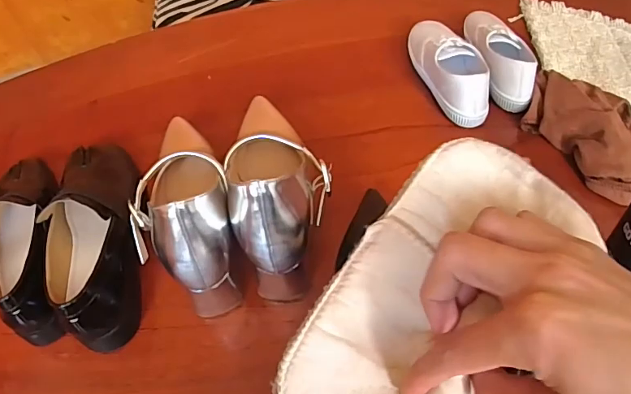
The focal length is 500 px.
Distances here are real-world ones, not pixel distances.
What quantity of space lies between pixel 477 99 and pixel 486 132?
4.4 centimetres

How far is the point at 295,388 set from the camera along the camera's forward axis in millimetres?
248

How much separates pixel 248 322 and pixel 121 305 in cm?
11.7

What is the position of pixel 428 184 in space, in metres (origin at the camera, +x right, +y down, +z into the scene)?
(0.061, -0.008, 0.265)

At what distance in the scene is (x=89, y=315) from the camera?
0.40 meters

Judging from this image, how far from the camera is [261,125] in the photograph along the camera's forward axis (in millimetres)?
536

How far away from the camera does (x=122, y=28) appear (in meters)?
1.94

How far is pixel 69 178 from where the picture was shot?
20.08 inches

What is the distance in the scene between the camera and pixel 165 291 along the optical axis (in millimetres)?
461

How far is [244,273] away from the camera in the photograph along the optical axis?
1.501 ft

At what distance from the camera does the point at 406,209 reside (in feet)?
0.87

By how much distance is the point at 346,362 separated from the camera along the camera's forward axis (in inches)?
9.71

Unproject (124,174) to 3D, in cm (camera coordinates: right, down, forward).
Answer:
(-20.3, -2.7, 51.3)

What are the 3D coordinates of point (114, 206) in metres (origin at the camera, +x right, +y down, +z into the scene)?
(-0.189, 0.007, 0.448)

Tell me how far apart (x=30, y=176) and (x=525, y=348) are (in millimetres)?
552
